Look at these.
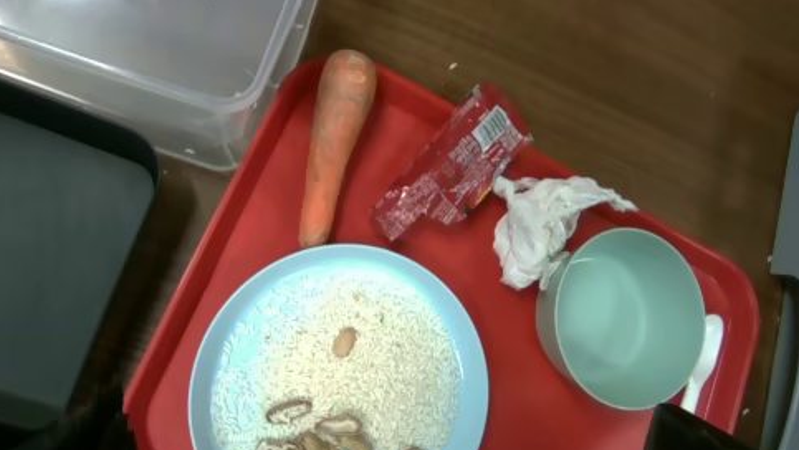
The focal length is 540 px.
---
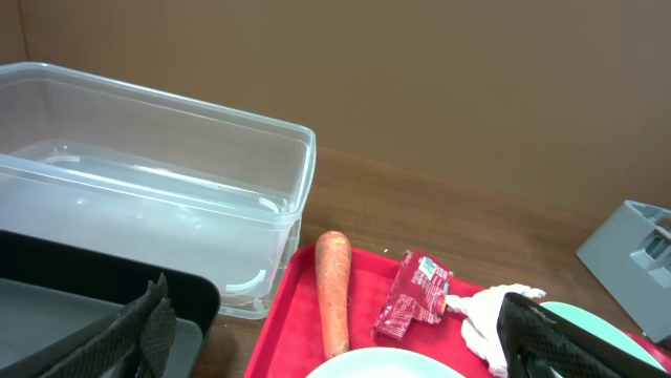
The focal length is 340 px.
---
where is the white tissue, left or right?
right

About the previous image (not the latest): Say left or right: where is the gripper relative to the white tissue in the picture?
left

